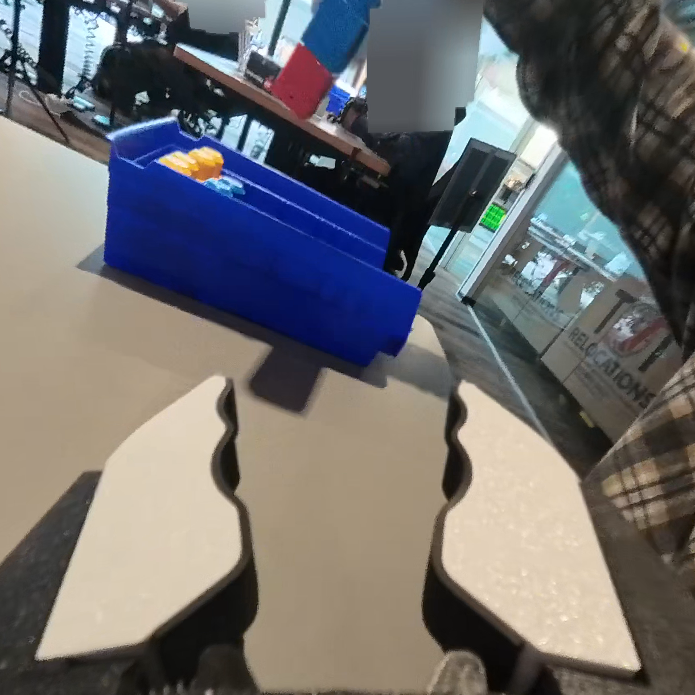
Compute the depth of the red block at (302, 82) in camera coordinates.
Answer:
About 38.6 centimeters
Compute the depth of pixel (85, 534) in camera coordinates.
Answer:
About 7.2 centimeters
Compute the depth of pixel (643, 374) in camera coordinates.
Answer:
About 254.8 centimeters
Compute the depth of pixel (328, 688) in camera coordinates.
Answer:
About 18.5 centimeters
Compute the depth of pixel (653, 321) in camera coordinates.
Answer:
About 264.7 centimeters
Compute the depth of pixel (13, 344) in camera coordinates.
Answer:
About 28.5 centimeters
